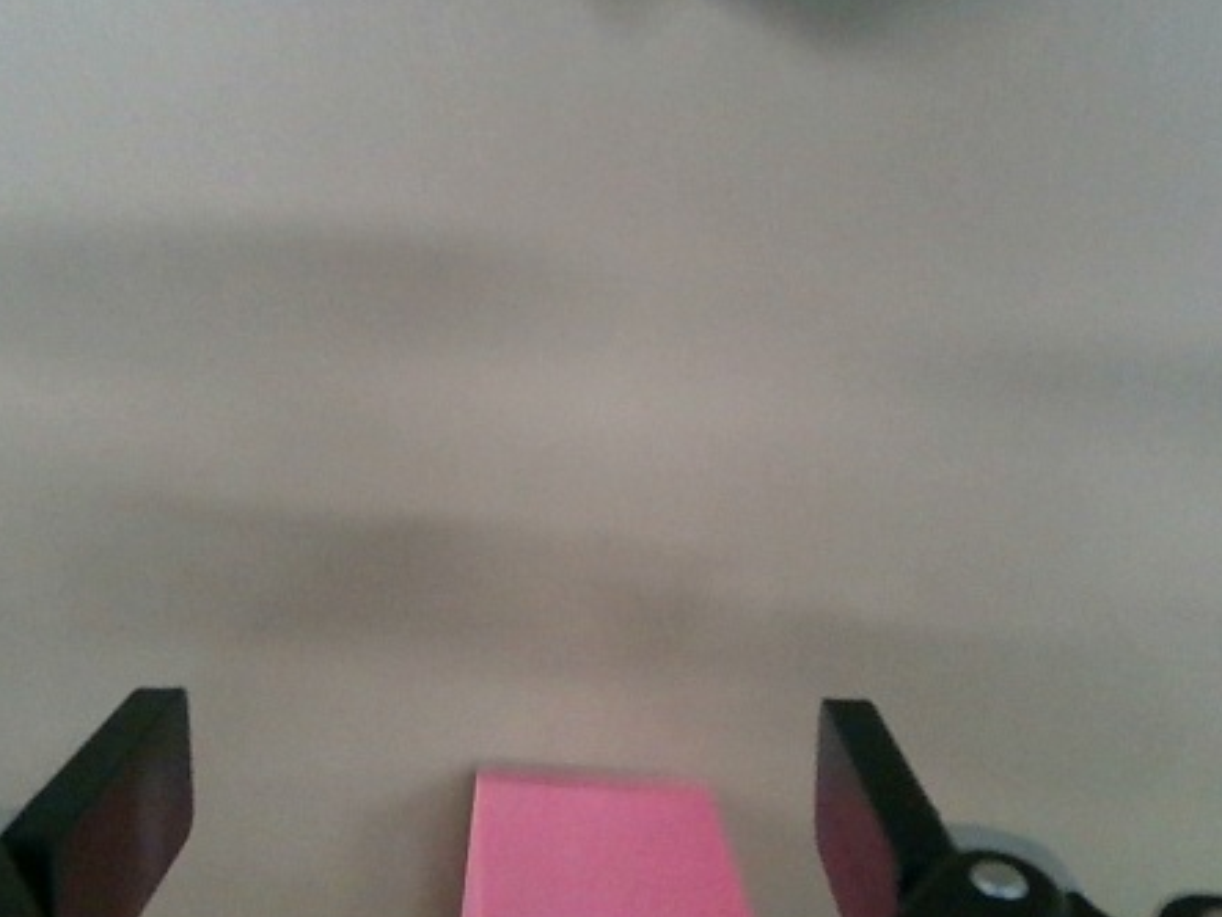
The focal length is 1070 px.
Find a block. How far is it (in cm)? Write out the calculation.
Pixel: (604, 888)
Endpoints: (466, 883), (738, 883)
Size in pixels = 738 - 466 = 272 px
Physical size ≈ 6.1 cm
Distance from the camera = focal length * physical size / size in pixels = 1070 * 6.1 / 272 = 24.0 cm
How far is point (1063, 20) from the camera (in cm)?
21.7
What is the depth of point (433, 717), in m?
0.27
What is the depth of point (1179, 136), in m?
0.22
